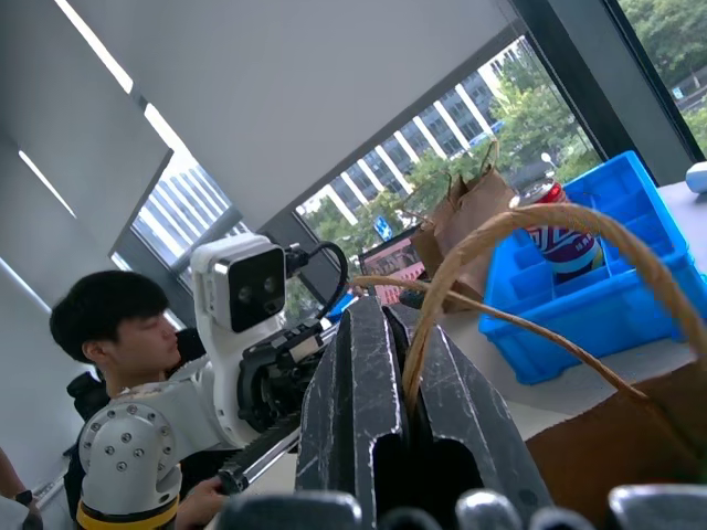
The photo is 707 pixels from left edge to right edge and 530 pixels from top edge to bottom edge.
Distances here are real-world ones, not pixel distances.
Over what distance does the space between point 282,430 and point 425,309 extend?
148mm

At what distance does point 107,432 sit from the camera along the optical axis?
26.6 centimetres

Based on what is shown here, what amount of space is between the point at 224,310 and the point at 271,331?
3.4cm

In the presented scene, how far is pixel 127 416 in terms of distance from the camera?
273 mm

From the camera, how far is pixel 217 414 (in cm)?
25.7

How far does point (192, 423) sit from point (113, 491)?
0.060 metres

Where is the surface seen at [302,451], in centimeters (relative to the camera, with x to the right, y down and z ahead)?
(-0.6, 2.6, 6.1)

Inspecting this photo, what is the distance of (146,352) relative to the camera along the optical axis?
35.16 inches

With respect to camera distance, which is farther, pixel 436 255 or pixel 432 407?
pixel 436 255

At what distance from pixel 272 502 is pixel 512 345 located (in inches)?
16.45

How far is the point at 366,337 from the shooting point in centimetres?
7.5

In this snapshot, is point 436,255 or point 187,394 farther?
point 436,255

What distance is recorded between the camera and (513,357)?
1.418ft

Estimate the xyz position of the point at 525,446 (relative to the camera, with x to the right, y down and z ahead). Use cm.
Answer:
(2.5, 2.6, 6.1)

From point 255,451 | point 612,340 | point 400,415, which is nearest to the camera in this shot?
point 400,415

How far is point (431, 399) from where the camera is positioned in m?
0.064

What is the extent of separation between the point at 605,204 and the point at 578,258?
0.147 m

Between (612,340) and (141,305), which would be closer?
(612,340)

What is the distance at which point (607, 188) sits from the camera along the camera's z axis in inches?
21.13

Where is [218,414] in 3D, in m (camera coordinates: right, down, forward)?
(-0.076, 0.088, 0.257)

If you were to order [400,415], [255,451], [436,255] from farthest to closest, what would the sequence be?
1. [436,255]
2. [255,451]
3. [400,415]

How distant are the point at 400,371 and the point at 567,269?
0.446 metres

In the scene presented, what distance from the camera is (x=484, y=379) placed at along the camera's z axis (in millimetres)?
70
